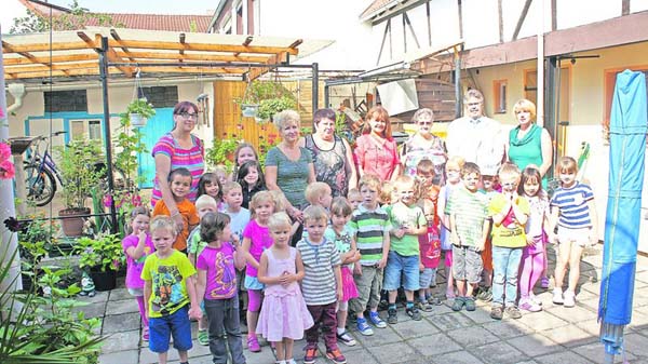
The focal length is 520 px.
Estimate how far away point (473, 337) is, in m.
3.795
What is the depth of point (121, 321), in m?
4.164
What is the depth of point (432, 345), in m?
3.676
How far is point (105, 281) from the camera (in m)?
4.844
